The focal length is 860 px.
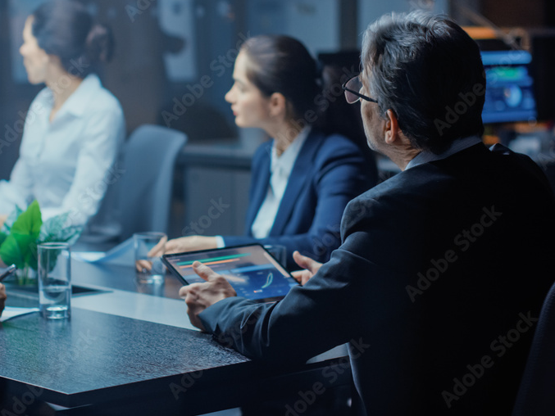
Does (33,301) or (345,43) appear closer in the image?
(33,301)

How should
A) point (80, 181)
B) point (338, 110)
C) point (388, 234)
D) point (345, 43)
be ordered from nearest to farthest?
point (388, 234) → point (338, 110) → point (80, 181) → point (345, 43)

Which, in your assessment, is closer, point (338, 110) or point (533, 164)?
point (533, 164)

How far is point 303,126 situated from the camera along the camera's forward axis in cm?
255

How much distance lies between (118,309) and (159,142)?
134 centimetres

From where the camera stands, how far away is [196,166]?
15.7 feet

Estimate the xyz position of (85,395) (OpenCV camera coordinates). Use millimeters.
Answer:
(-263, 258, 1177)

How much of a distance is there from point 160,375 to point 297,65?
1.47 meters

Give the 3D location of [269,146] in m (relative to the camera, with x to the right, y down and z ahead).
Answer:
(-0.03, -0.19, 2.68)

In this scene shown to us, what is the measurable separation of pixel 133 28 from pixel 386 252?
390cm

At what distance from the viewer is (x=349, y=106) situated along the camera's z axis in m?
2.52

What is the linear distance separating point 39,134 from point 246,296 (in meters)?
1.97

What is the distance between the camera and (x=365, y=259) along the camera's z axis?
1.23m

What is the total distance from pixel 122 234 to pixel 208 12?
2.38 metres

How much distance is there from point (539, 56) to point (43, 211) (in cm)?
472

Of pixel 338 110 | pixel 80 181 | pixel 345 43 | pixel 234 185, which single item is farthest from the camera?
pixel 345 43

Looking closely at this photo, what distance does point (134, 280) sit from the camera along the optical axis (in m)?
2.10

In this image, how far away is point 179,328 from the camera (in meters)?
1.58

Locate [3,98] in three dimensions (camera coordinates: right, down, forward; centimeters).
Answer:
(-138, -55, 429)

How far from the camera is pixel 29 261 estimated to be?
1890 mm

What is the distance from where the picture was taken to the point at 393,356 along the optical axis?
125 centimetres

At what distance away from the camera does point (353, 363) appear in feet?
4.24

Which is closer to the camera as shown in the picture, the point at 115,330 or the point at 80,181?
the point at 115,330
